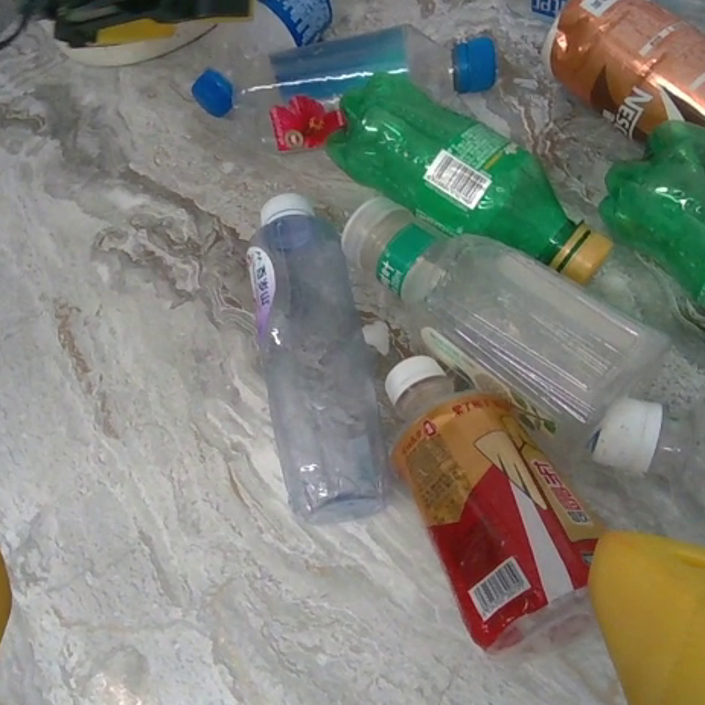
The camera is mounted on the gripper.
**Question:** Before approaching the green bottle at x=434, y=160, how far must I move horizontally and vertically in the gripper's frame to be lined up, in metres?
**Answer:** You'd move 0.073 m to the right and 0.026 m up.

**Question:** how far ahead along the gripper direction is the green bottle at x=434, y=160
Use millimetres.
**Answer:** 245 mm from the fingertips.

